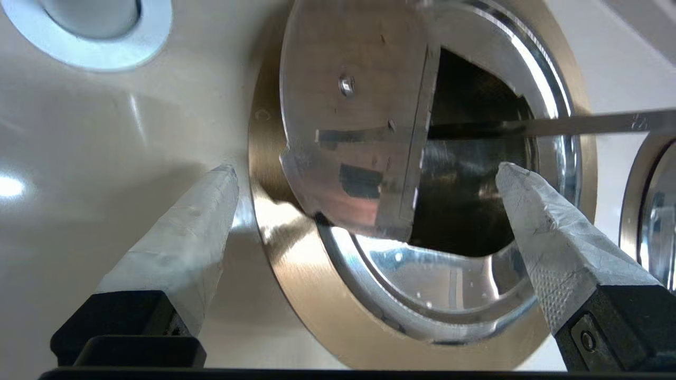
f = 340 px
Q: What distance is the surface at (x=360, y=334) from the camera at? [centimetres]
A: The camera is 18.8 cm from the surface at (x=360, y=334).
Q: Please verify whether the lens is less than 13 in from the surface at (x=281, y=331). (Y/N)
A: Y
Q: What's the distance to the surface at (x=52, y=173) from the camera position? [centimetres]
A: Roughly 12.7 cm from the viewpoint.
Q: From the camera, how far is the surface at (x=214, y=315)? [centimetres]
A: That's 15.4 cm.
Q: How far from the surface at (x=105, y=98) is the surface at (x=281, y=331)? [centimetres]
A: About 12.9 cm apart.
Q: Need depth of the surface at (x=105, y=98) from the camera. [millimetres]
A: Its depth is about 135 mm.
